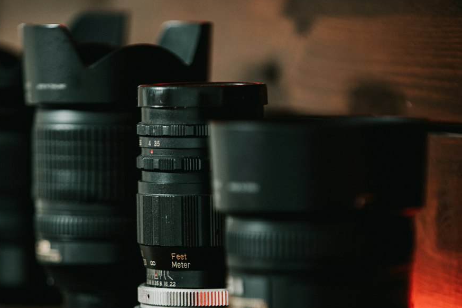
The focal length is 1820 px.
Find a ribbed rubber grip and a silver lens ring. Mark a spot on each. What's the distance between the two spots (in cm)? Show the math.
Ribbed rubber grip: at (320, 240), depth ≈ 72.5 cm
Silver lens ring: at (182, 299), depth ≈ 81.9 cm
Gap across the image ≈ 6.2 cm
Depth gap = 81.9 - 72.5 = 9.4 cm
Total distance = √(gap across the image² + depth gap²) = √(6.2² + 9.4²) = 11.3 cm
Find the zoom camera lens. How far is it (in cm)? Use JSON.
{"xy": [96, 159], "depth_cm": 88.2}
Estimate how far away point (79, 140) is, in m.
0.881
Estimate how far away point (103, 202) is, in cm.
88.8
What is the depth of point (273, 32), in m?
1.004
